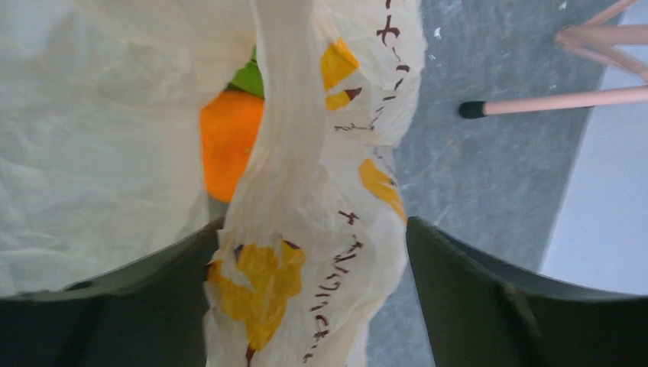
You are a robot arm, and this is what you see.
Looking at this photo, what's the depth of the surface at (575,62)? 44.6 centimeters
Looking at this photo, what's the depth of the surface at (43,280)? 23.1 centimeters
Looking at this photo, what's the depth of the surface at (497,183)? 45.9 centimeters
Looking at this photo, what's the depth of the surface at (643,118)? 46.3 centimeters
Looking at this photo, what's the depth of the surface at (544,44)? 40.3 centimeters
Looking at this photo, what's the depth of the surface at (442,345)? 10.5 centimeters
